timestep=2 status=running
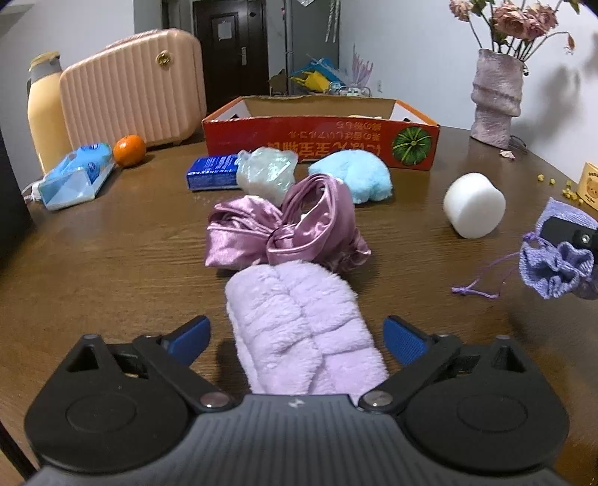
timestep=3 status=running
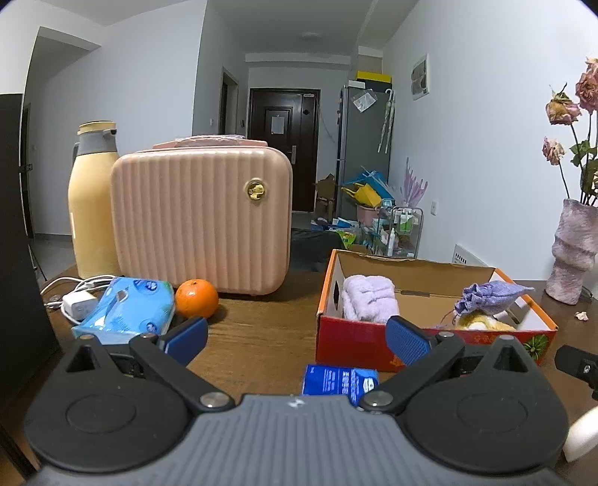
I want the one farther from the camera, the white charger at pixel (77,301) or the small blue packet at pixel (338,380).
The white charger.
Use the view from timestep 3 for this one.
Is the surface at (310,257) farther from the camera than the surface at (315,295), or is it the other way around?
The surface at (310,257).
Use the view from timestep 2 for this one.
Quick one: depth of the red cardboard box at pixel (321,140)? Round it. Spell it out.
Thirteen inches.
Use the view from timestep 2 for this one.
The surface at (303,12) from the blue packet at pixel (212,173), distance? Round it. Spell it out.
One hundred fourteen inches.
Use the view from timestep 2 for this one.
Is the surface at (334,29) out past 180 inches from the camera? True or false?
False.
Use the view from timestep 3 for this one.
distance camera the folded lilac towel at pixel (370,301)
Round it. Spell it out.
Twelve inches.
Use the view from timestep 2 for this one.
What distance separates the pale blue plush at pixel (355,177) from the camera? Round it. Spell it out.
Eleven inches.
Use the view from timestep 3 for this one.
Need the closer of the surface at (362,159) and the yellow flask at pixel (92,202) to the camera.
The yellow flask at pixel (92,202).
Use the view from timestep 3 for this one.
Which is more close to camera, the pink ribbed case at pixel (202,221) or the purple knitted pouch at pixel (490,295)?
The purple knitted pouch.
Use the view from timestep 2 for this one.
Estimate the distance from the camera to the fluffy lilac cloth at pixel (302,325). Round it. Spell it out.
Five inches.
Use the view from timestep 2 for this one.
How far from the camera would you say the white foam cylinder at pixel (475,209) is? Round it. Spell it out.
Eight inches.
